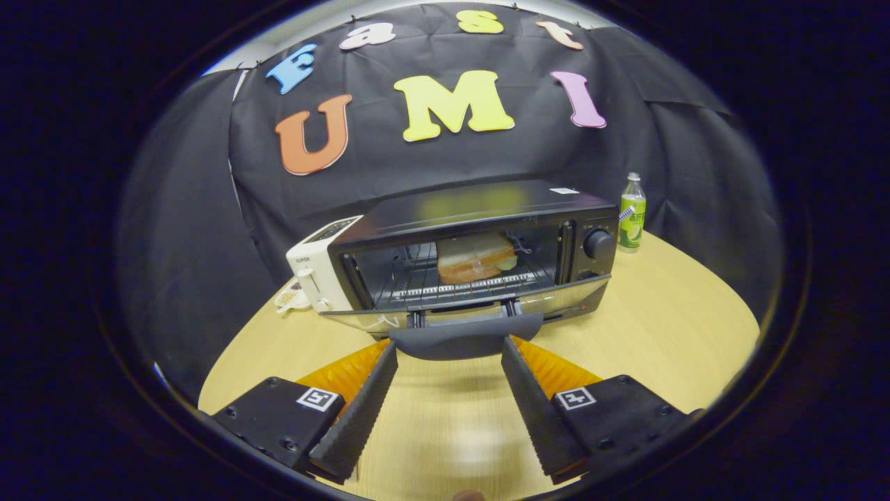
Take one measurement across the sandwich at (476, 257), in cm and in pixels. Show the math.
Actual span ≈ 11.5 cm
Edges: (437, 264), (514, 251)
Span in pixels = √((514 - 437)² + (264 - 251)²) = 78 px
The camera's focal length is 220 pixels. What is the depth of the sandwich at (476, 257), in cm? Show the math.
Distance from the camera = focal length × actual span / span in pixels = 220 × 11.5 / 78 = 32.4 cm
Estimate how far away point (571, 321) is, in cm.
28.0
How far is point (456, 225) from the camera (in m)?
0.207
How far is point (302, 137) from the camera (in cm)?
52.1
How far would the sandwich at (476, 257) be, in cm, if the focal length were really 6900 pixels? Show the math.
Distance from the camera = focal length × actual span / span in pixels = 6900 × 11.5 / 78 = 1017.3 cm
